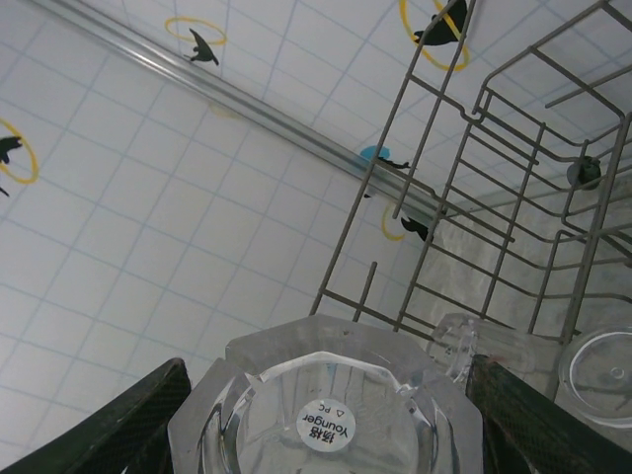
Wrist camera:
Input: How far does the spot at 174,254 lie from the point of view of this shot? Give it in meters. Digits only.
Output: 0.615
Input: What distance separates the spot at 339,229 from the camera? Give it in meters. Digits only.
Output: 0.699
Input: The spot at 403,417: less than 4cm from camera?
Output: No.
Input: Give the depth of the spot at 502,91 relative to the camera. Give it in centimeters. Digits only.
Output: 40.9
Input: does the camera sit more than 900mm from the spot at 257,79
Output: No.
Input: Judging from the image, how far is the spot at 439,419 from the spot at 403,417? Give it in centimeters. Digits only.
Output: 1.3
